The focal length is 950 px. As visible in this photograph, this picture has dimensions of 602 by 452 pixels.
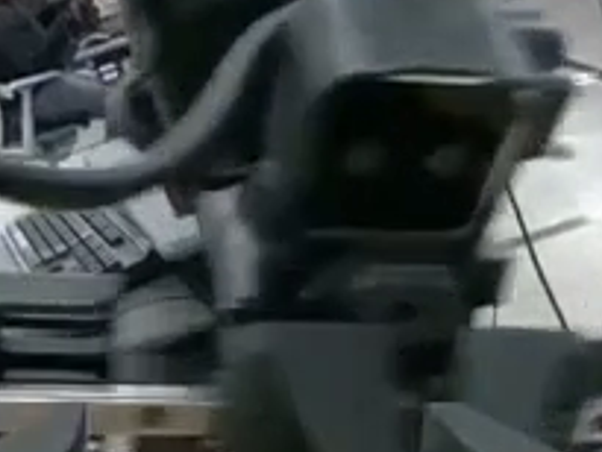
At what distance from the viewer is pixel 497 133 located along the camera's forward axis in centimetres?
20.8

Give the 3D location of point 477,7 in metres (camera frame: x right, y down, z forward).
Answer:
(0.036, -0.046, 0.212)

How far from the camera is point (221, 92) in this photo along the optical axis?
0.234 m

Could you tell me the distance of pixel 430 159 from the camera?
210 millimetres

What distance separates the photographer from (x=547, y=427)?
0.652 feet

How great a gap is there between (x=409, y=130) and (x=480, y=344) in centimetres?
4.7

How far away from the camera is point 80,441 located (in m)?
0.097

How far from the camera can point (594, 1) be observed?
5.698 m

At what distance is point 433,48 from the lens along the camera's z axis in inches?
7.92

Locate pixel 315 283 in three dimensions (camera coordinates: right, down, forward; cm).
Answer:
(0.2, 1.3, 21.6)

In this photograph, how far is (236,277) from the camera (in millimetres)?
217

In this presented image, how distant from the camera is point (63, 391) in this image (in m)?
0.201

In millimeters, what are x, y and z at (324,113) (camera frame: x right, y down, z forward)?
(4, -23, 198)
